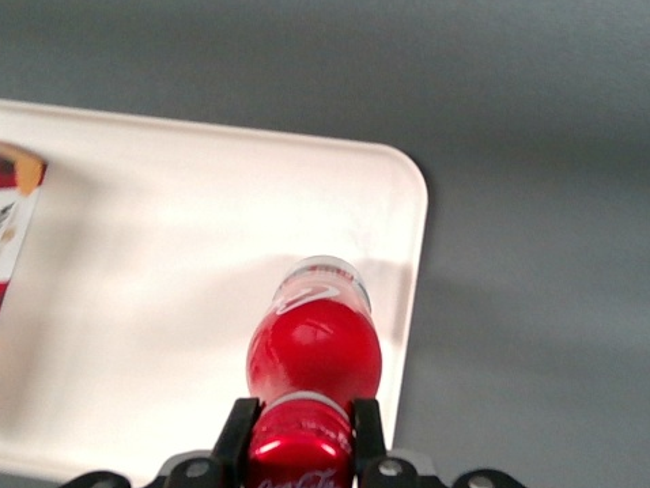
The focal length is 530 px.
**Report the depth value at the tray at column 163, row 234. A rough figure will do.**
Around 36cm.

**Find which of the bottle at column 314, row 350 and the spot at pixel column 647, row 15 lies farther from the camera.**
The more distant is the spot at pixel column 647, row 15.

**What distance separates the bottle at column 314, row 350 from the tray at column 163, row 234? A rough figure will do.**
Best guess: 22cm.

